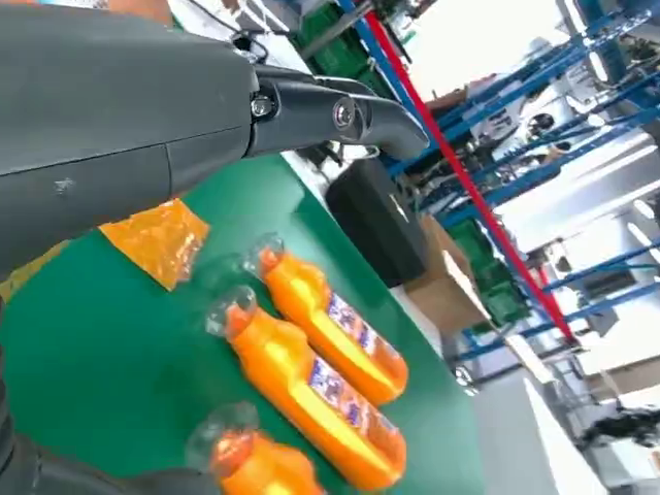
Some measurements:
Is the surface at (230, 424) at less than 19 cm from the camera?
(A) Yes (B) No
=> B
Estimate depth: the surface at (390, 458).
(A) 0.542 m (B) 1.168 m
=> A
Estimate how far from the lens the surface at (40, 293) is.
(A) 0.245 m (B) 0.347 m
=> B
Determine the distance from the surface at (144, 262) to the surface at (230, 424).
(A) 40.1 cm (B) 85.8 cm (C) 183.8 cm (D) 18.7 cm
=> D
